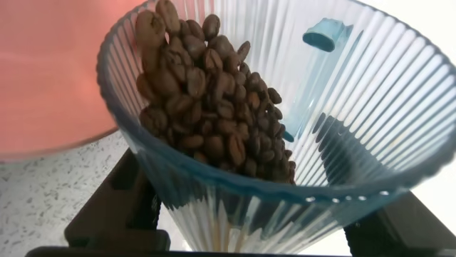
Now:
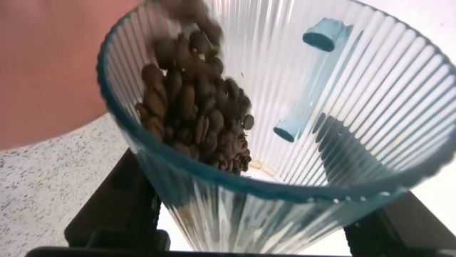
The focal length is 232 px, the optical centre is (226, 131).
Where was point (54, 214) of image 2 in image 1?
hidden
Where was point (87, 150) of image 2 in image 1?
hidden
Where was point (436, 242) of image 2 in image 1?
on the gripper
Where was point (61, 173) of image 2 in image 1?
hidden
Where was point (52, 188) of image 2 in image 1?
hidden
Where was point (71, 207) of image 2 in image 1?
hidden
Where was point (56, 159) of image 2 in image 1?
hidden
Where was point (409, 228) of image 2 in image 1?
on the gripper
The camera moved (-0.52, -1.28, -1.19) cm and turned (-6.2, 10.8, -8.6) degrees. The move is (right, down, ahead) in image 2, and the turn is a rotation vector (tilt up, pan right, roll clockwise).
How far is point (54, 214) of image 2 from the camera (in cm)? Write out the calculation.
Match in image 1: hidden, so can't triangulate
Estimated depth ≈ 23.2 cm
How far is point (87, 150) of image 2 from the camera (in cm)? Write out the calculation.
Match in image 1: hidden, so can't triangulate
Estimated depth ≈ 23.2 cm
